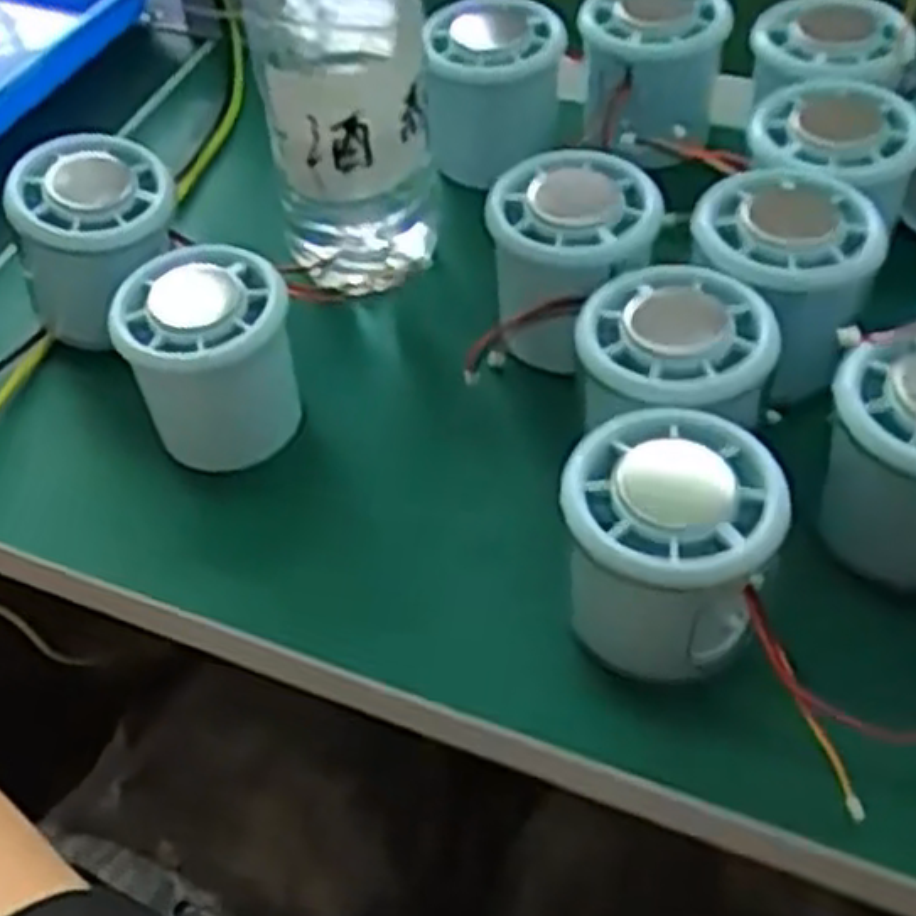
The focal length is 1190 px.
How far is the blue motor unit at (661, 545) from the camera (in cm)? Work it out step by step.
Edges: (671, 407), (671, 684)
Physical size: about 7.6 cm
Size in the image = 684 - 407 = 277 px
Depth = focal length * physical size / size in the image = 1190 * 7.6 / 277 = 32.6 cm
